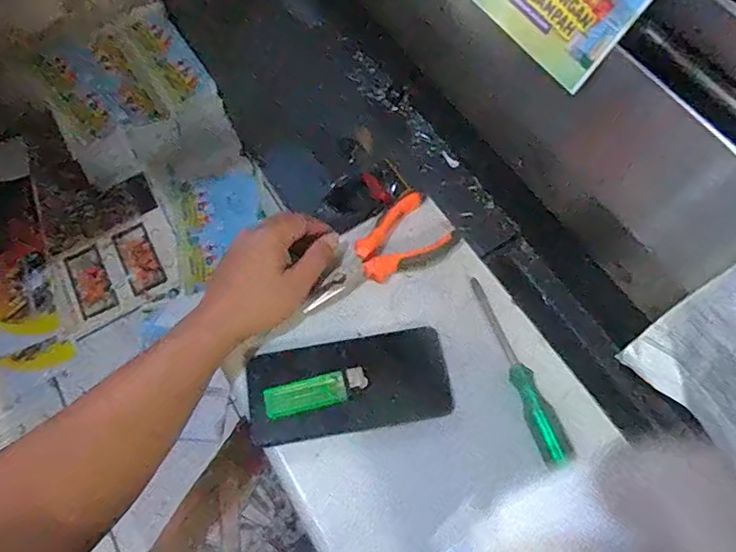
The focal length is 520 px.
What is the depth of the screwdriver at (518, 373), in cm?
42.2
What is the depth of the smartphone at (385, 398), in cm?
42.6
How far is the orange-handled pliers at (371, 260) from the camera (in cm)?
47.1
